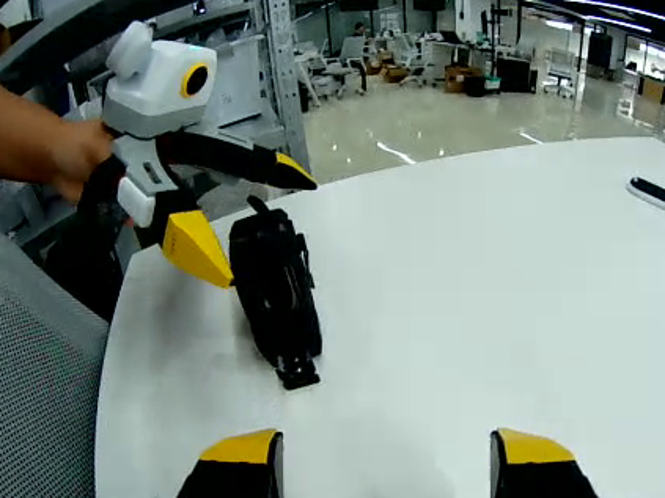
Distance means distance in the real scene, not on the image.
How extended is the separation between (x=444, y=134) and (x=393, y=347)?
9.705 ft

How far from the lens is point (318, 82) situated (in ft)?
13.67

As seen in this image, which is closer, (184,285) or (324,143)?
(184,285)

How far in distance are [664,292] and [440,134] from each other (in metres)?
2.90

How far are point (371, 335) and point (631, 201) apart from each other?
0.42 meters

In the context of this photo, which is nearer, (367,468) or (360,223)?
(367,468)

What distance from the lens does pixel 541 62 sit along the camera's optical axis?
3926 mm

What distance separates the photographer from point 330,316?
25.3cm

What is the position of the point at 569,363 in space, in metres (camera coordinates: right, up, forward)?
(0.162, -0.078, 0.177)

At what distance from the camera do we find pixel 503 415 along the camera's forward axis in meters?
0.16

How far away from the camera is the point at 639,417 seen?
0.13m

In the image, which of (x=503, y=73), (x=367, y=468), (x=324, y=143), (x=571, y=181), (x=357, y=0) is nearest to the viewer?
(x=367, y=468)

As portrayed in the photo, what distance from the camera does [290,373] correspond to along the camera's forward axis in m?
0.20

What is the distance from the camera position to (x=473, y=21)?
4.35 meters

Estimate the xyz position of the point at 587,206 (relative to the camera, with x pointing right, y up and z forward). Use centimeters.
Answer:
(31.1, 6.2, 32.4)

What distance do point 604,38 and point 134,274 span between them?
6.86 meters

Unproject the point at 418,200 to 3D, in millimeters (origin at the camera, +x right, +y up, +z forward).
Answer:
(99, 57, 374)

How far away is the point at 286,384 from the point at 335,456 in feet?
0.19

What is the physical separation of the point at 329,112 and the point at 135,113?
3.96 m

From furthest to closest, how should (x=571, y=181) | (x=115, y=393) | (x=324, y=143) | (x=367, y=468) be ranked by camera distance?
(x=324, y=143) → (x=571, y=181) → (x=115, y=393) → (x=367, y=468)

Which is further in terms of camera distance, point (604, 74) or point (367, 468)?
point (604, 74)

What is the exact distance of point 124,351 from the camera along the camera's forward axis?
25.7cm

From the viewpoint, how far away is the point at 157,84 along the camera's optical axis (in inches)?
7.05
